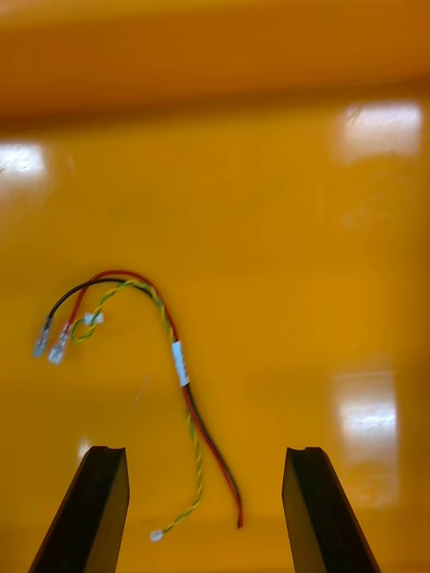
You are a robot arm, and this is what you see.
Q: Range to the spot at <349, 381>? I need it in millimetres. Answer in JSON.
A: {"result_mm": 184}
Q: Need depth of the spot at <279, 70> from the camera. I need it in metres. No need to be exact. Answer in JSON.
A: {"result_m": 0.13}
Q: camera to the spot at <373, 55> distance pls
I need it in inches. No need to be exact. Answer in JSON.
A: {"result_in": 5}
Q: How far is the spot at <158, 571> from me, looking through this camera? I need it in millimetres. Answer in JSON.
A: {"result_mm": 220}
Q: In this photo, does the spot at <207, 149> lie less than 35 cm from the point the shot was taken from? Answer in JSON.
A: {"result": true}
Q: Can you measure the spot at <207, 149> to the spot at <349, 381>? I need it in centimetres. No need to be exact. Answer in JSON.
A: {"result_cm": 14}
